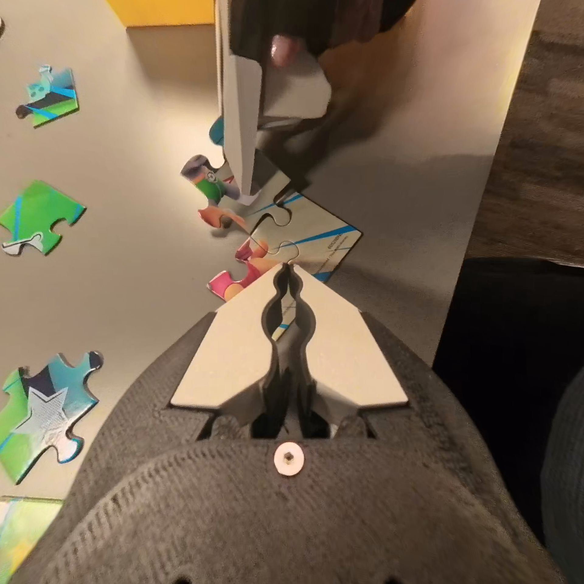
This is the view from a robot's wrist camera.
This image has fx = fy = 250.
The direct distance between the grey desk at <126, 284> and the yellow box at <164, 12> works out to 25.5 centimeters.
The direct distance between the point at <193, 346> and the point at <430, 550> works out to 7.3 centimeters.
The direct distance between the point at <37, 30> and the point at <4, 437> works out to 38.5 centimeters.
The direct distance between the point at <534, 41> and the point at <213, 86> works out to 157.1 centimeters.
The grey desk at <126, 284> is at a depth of 16.5 centimeters.
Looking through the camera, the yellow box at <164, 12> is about 22.3 centimeters away.
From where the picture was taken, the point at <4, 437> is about 14.5 centimeters away.
